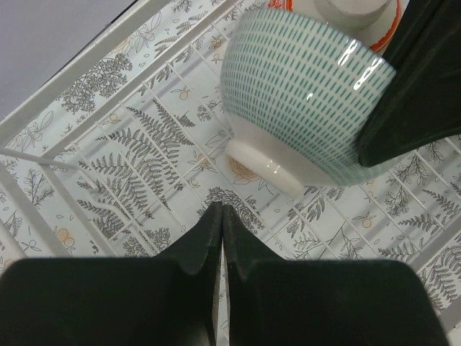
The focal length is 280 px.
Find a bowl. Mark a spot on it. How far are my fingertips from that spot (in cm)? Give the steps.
Where the fingertips would meet: at (222, 209), depth ≈ 14.9 cm
Bowl: at (303, 86), depth ≈ 10.9 cm
Forward = object depth − fingertip depth = 10.9 − 14.9 = -4.0 cm
Right of the fingertips ≈ 3.2 cm
Down from the fingertips ≈ -5.2 cm
Distance = √(forward² + right² + down²) = √((-4.0)² + 3.2² + (-5.2)²) = 7.3 cm
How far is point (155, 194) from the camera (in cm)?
27.3
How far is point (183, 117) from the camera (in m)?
0.28
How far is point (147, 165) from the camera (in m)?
0.28
